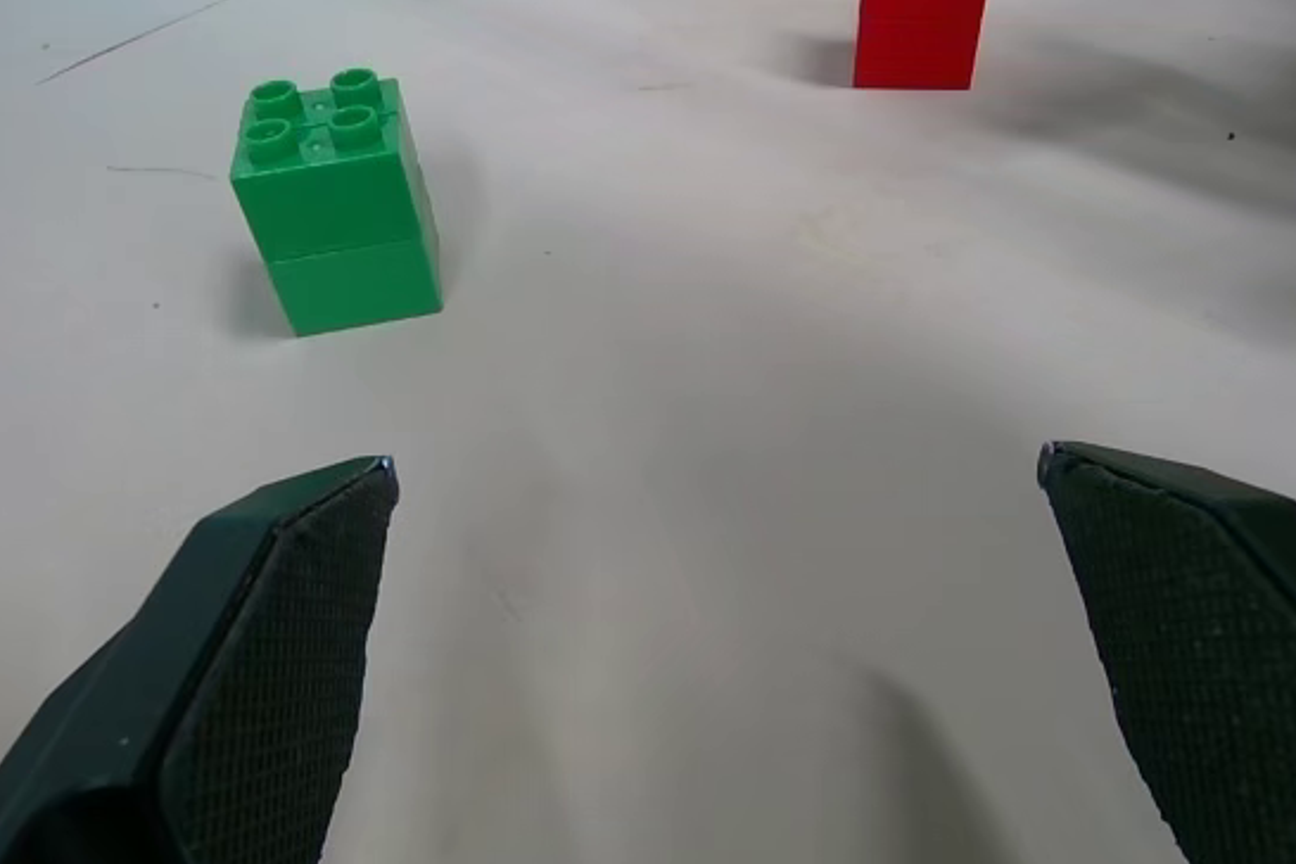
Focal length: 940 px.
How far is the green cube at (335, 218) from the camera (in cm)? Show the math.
Physical size ≈ 4.7 cm
Edge pixels: (313, 90), (354, 326)
Apparent size = √((354 - 313)² + (326 - 90)²) = 240 px
Depth = focal length · physical size / apparent size = 940 · 4.7 / 240 = 18.4 cm
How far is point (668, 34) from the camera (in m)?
0.29
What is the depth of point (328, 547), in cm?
8.2
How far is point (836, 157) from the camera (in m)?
0.23
